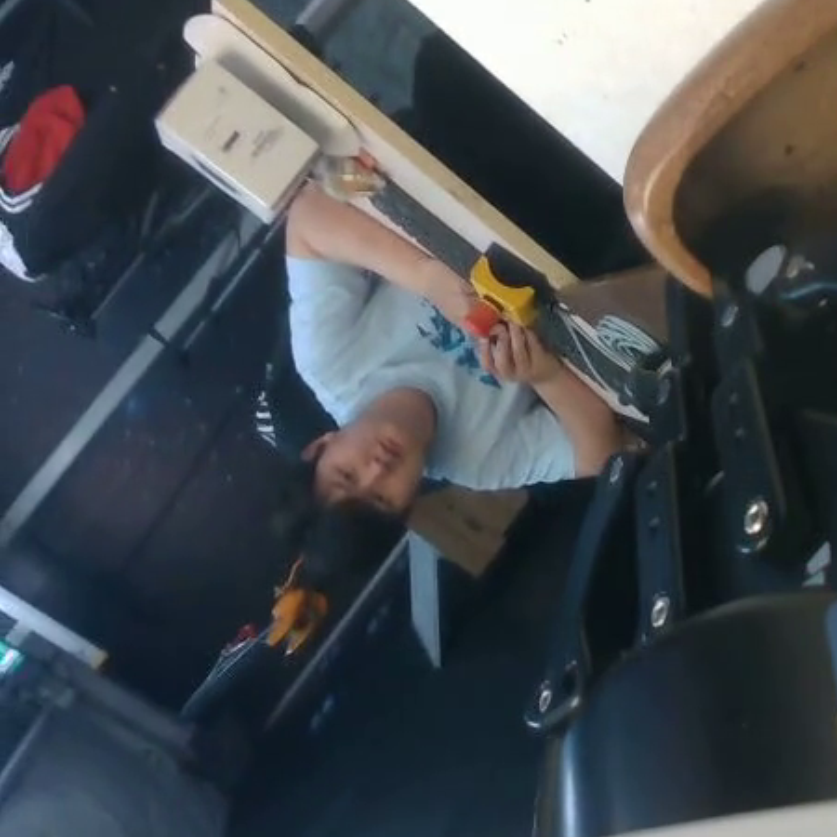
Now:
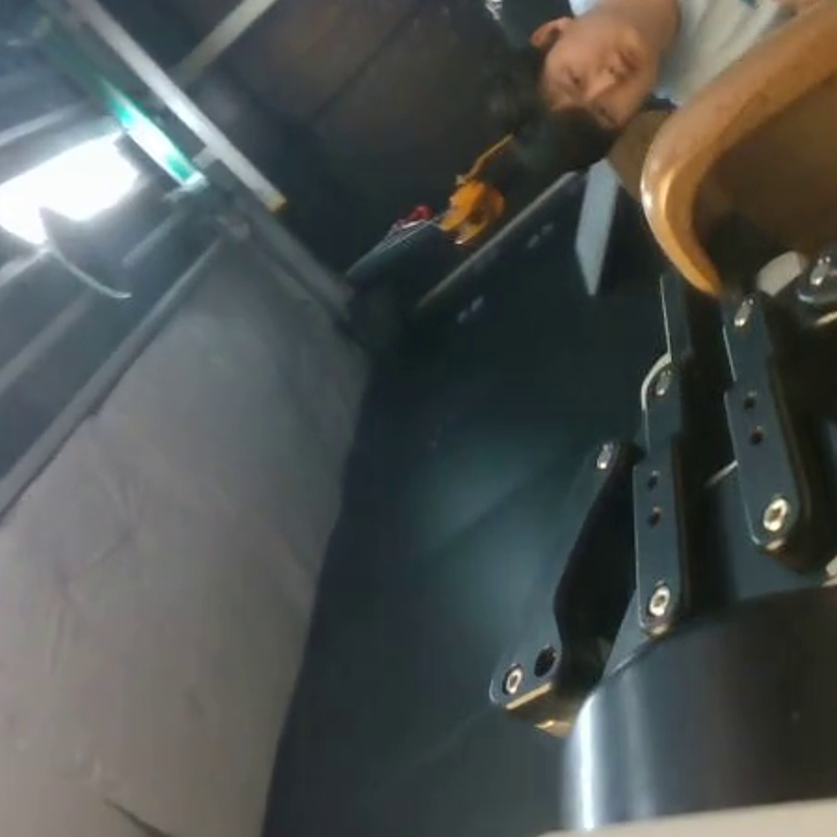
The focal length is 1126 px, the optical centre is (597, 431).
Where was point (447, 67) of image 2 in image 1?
[252, 486]
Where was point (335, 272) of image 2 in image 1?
[172, 713]
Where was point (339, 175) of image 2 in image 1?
[161, 614]
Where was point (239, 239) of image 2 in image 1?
[64, 706]
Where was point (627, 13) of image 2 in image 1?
[384, 413]
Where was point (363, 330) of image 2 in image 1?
[213, 764]
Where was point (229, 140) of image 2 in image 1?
[40, 609]
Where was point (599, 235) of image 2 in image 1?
[431, 607]
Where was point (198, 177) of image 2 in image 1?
[12, 655]
